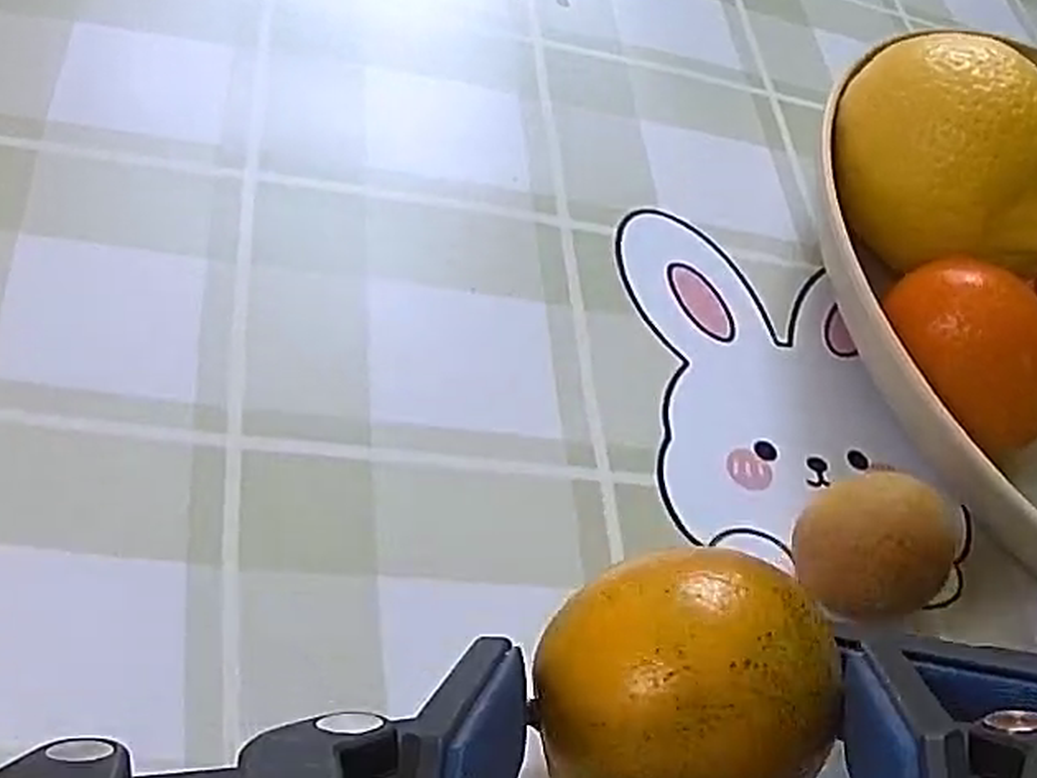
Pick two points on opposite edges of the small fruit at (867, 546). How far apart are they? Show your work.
Real size ~ 3.1 cm
Endpoints: (792, 552), (969, 539)
Apparent size = sqrt((969 - 792)**2 + (552 - 539)**2) = 177 px
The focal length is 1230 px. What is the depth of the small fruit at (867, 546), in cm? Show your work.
Distance from the camera = focal length * real size / apparent size = 1230 * 3.1 / 177 = 21.5 cm
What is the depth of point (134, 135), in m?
0.21
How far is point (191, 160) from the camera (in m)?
0.21
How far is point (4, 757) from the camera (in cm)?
14.0
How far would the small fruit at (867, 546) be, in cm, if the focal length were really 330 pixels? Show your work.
Distance from the camera = focal length * real size / apparent size = 330 * 3.1 / 177 = 5.8 cm
